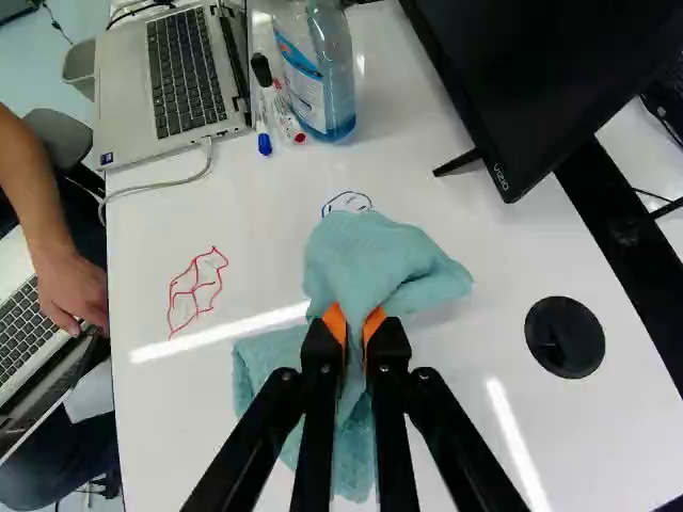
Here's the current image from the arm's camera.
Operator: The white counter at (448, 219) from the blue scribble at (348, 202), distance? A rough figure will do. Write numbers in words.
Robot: one hundred thirty-two millimetres
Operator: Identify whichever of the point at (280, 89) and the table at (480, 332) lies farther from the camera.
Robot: the point at (280, 89)
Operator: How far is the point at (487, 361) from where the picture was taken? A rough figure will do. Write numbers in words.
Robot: two hundred seventy-nine millimetres
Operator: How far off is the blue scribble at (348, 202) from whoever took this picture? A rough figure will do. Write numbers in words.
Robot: three hundred thirty-nine millimetres
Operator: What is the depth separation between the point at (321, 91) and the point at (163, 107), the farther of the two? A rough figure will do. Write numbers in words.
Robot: eighty-eight millimetres
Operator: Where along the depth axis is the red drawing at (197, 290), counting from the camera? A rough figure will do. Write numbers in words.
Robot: three hundred eleven millimetres
